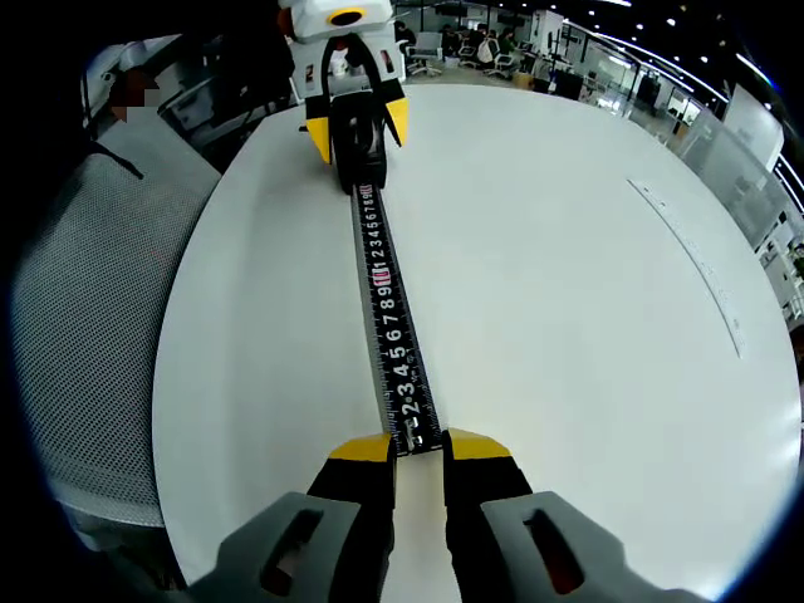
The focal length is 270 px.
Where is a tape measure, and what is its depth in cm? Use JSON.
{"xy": [400, 377], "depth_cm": 13.0}
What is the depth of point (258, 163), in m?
0.29
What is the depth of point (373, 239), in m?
0.18
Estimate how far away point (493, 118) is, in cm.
33.0
